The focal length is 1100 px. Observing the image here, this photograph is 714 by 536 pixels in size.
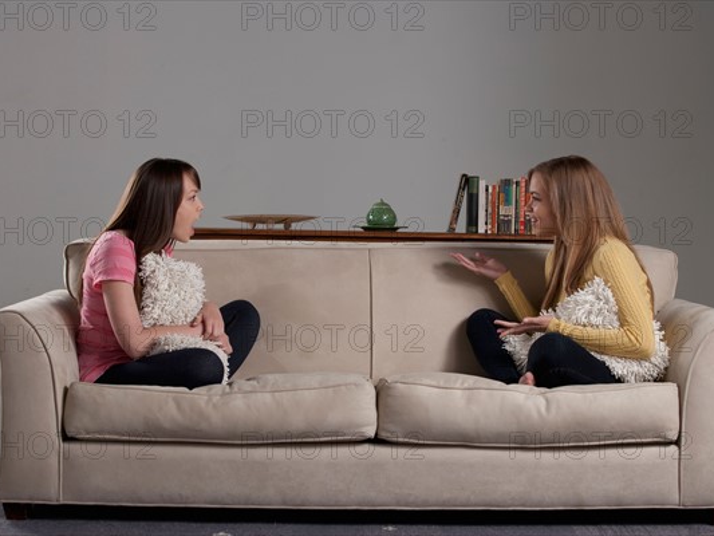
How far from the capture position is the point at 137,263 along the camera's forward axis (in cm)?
294

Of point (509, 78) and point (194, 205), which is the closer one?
point (194, 205)

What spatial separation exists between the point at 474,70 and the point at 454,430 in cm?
287

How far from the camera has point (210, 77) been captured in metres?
5.21

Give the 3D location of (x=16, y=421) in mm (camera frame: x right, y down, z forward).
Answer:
(-833, 376, 2705)

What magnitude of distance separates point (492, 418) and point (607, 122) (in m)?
2.85

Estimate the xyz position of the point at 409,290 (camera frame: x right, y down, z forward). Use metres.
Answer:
(0.16, 0.07, 3.27)

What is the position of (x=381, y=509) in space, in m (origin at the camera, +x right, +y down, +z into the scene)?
(0.06, 0.63, 2.86)

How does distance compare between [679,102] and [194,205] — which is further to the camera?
[679,102]

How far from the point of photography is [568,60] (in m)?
5.18

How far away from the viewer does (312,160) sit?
5210 mm

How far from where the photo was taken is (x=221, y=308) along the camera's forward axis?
3162 mm

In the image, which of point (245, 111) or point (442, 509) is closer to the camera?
point (442, 509)

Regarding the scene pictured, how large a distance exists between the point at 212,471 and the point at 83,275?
0.64m

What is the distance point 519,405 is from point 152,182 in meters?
1.13

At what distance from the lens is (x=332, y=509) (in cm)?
288

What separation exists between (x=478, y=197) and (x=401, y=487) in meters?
1.73

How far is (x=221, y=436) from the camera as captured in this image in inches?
105

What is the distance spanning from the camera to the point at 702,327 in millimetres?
2795

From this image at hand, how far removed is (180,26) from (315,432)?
10.0 feet

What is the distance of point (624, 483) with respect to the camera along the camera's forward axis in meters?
2.70
